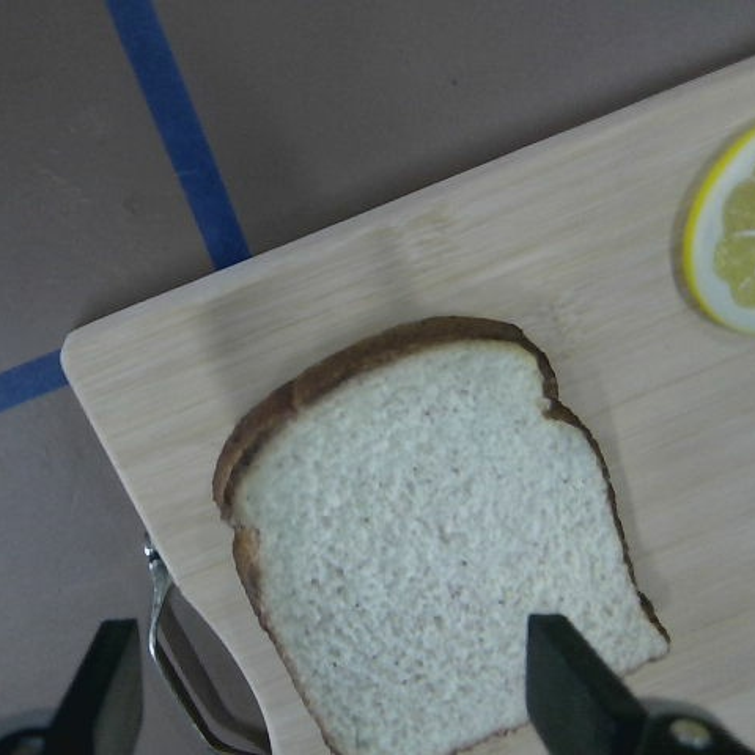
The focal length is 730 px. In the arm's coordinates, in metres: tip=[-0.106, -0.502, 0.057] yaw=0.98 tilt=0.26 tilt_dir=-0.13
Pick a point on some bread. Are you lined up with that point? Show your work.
Bread: at (414, 494)
Going straight down, the gripper lands at: (304, 553)
Gap right in the picture ≈ 0.029 m
Gap up in the picture ≈ 0.016 m
Picture right, in the arm's axes = (cos(yaw), sin(yaw)) = (cos(0.98), sin(0.98)) = (0.557, 0.830)
Picture up, in the arm's axes = (-sin(yaw), cos(yaw)) = (-0.830, 0.557)
Move = gap right × picture right + gap up × picture up = 0.029 × (0.557, 0.830) + 0.016 × (-0.830, 0.557) = (0.003, 0.033) m
Target = tip + move = (-0.106, -0.502) + (0.003, 0.033) = (-0.103, -0.469) m
Length of the move = √(0.003² + 0.033²) = 0.033 m
Lined up (within 0.02 m)? 0.033 ≥ 0.02, so no
